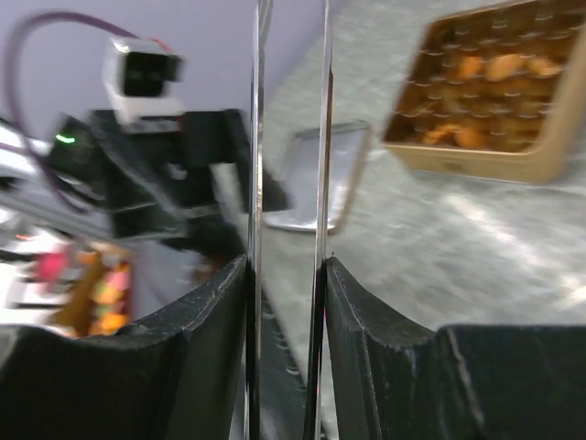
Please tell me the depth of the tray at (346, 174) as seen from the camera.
54.1 cm
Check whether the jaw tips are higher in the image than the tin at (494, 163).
no
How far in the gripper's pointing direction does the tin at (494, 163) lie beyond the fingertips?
18.5 cm
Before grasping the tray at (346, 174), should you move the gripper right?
yes
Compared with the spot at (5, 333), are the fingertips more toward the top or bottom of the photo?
top
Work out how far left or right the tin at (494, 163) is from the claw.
19.4 cm right
